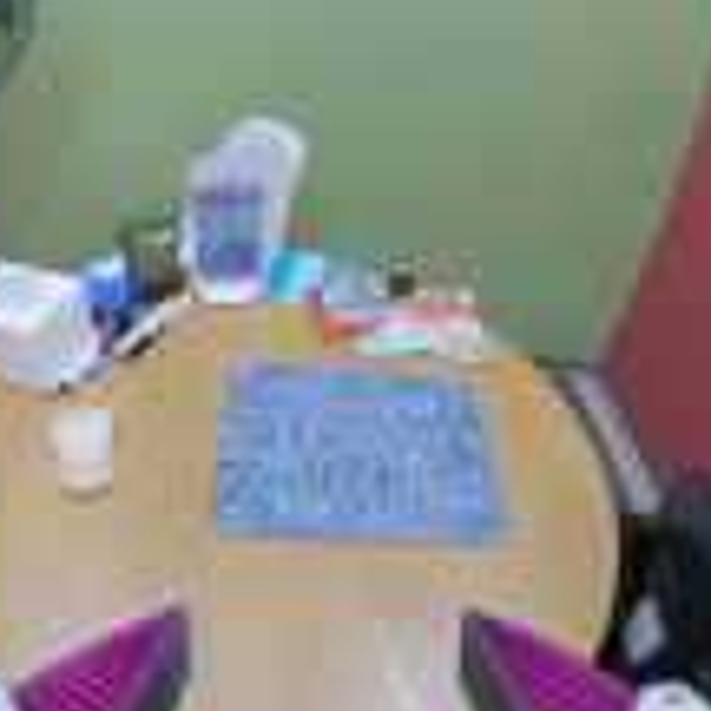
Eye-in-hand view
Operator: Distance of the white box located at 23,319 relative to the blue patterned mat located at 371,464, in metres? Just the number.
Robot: 0.417
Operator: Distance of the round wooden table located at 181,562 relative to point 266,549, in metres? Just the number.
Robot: 0.080
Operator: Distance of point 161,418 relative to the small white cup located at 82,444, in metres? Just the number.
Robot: 0.111
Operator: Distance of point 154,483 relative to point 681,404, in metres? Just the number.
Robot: 1.624
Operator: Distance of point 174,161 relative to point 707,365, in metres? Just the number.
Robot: 1.624
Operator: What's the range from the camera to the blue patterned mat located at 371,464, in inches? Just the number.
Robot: 23.7
